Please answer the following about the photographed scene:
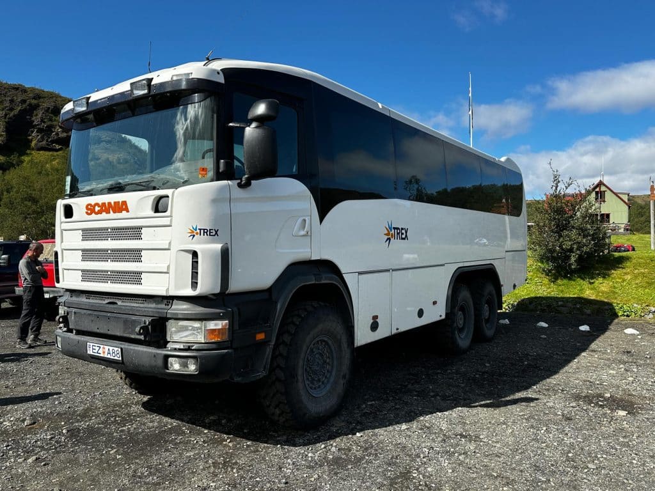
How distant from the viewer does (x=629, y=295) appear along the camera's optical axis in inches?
499

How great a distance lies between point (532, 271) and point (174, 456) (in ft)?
43.7

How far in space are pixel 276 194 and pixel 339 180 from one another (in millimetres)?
1022

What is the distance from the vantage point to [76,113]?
4750mm

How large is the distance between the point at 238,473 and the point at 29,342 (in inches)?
271

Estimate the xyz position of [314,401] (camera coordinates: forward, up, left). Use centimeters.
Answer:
(445, -147, 12)

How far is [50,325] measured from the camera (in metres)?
11.0

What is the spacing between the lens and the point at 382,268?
5.57 m

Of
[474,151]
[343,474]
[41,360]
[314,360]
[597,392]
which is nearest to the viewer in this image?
[343,474]

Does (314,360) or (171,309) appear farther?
(314,360)

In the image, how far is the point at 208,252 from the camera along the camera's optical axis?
362 centimetres

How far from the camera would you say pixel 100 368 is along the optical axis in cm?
671

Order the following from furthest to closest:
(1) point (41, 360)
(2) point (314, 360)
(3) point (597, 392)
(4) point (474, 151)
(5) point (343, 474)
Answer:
(4) point (474, 151) > (1) point (41, 360) > (3) point (597, 392) > (2) point (314, 360) > (5) point (343, 474)

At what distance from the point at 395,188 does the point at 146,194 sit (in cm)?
319

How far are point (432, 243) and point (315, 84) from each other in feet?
9.80

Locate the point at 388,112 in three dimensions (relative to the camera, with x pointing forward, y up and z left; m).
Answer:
(6.18, 1.74, -0.80)

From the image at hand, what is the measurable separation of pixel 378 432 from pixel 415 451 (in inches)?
19.4

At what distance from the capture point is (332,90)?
16.6ft

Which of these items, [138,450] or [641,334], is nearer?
[138,450]

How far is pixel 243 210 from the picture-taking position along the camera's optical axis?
3.88 metres

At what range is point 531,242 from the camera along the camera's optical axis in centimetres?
1446

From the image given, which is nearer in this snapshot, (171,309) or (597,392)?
(171,309)

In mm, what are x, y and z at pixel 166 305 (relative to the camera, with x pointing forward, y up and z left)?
(3840, -484, 1302)
